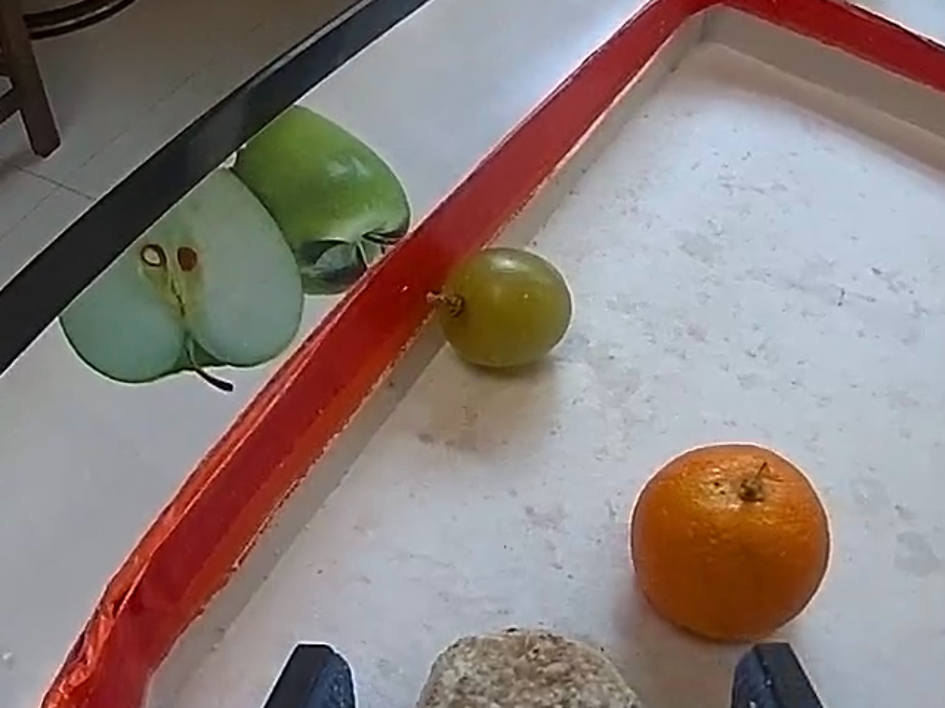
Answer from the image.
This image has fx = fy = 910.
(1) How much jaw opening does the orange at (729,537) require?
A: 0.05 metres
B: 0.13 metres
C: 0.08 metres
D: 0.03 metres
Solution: D
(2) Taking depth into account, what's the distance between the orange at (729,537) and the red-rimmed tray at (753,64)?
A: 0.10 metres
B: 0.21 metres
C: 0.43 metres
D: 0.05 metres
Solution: B
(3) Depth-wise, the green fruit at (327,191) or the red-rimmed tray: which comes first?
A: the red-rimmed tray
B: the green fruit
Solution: B
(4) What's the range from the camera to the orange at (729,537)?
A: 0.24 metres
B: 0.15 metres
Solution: B
